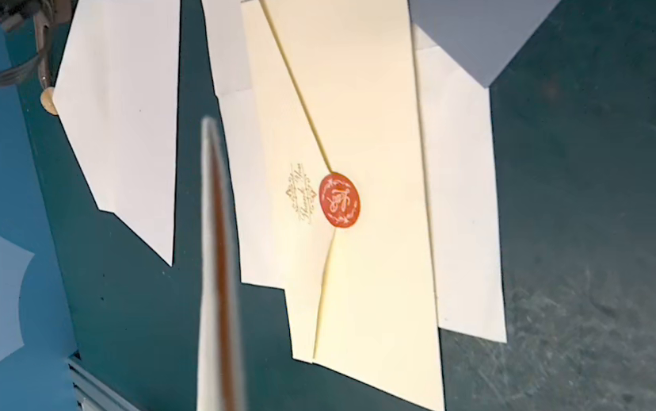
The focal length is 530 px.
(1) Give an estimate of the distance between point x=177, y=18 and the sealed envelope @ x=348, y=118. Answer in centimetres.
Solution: approx 17 centimetres
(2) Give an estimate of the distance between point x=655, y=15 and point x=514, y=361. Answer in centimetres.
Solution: approx 14 centimetres
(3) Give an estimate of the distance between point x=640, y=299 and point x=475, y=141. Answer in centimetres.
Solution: approx 8 centimetres
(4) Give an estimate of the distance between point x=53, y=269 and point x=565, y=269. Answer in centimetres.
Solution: approx 71 centimetres
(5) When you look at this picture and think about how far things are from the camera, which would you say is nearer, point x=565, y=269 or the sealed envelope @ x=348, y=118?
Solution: Point x=565, y=269.
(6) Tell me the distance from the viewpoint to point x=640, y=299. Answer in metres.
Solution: Close to 0.23 metres.
